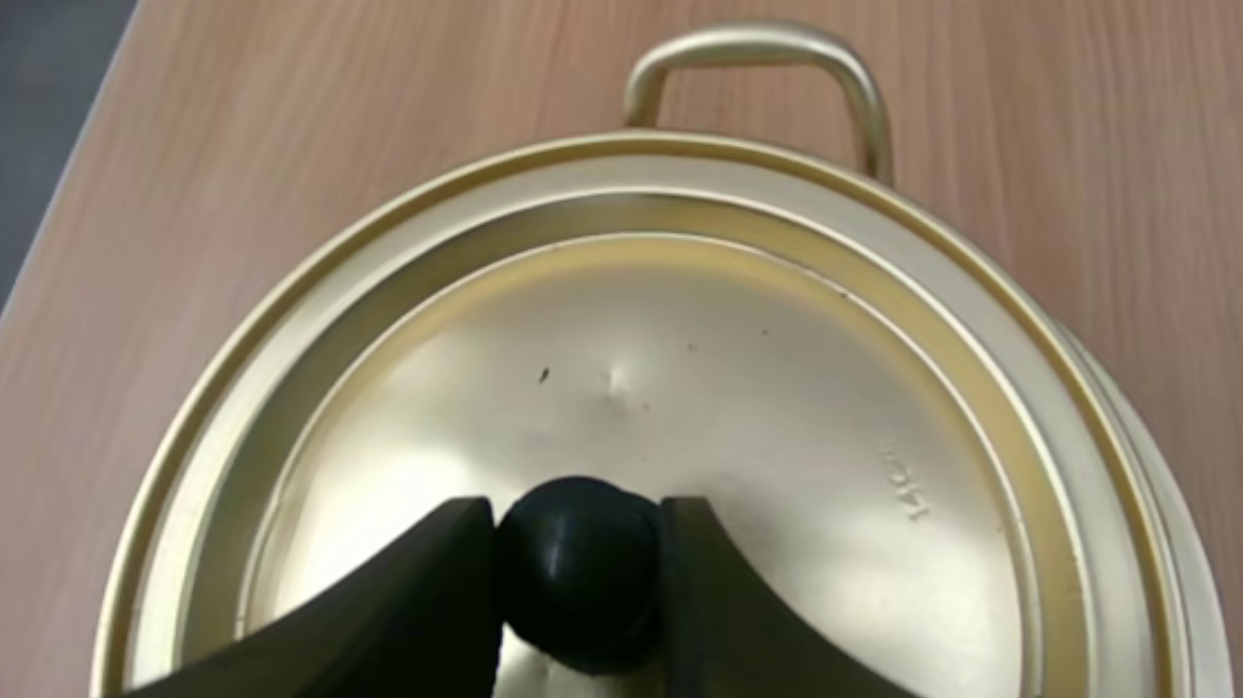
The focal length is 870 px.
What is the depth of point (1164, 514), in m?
0.133
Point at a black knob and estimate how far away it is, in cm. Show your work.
Pixel: (579, 565)
Endpoints: (578, 476), (578, 670)
Apparent size = 670 - 476 = 194 px
Actual size ~ 2.7 cm
Depth = focal length * actual size / apparent size = 870 * 2.7 / 194 = 12.1 cm
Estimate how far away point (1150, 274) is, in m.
0.226
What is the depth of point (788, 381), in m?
0.150
